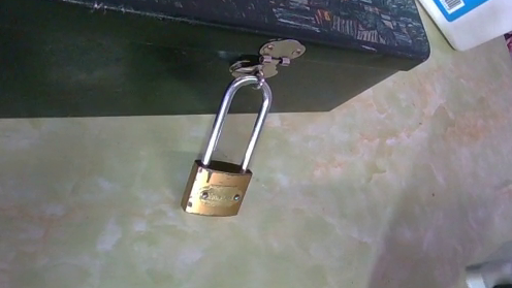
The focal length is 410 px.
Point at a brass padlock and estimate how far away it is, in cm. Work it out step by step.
Location: (216, 186)
Opposite edges: (208, 214), (252, 76)
Size in pixels = √((252 - 208)² + (214 - 76)²) = 145 px
Physical size ≈ 7.1 cm
Depth = focal length · physical size / size in pixels = 410 · 7.1 / 145 = 20.1 cm
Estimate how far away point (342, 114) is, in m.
0.314
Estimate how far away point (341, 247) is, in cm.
27.4
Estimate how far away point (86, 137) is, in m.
0.183
